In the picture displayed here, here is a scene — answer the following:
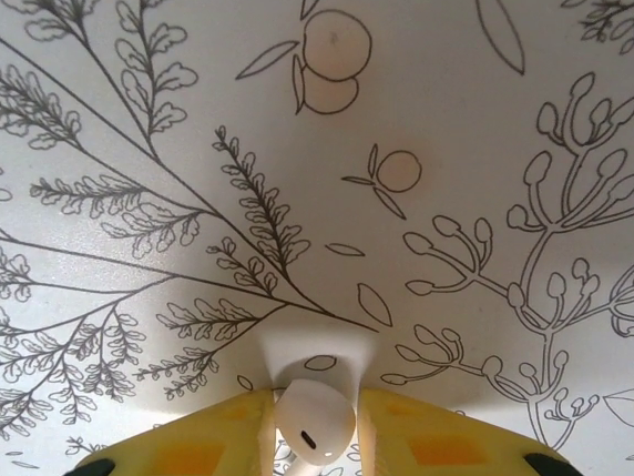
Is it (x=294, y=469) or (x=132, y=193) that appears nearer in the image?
(x=132, y=193)

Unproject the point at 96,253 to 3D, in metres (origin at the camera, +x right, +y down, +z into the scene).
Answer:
(-0.037, 0.003, 0.073)

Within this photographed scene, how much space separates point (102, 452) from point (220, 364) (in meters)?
0.026

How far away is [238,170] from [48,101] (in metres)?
0.028

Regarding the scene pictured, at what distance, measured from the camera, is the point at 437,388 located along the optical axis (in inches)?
3.55

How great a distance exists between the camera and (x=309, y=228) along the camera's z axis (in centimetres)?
7.1

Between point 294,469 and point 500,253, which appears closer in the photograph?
point 500,253

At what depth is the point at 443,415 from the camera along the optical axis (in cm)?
7.5

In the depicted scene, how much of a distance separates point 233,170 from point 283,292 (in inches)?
0.94

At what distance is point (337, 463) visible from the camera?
10.2cm

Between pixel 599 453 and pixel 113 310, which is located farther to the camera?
pixel 599 453

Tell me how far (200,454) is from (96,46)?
6.4 cm

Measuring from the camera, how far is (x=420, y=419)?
0.074m

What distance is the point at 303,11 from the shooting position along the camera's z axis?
56mm

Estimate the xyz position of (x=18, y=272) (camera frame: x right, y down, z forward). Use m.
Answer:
(-0.052, 0.006, 0.074)

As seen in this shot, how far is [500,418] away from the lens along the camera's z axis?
9.5 cm

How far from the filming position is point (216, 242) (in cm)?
7.2

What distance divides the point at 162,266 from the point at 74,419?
0.048m

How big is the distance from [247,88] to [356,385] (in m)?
0.062

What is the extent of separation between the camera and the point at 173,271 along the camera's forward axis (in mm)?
75

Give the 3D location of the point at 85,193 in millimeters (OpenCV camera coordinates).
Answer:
(-36, -7, 67)
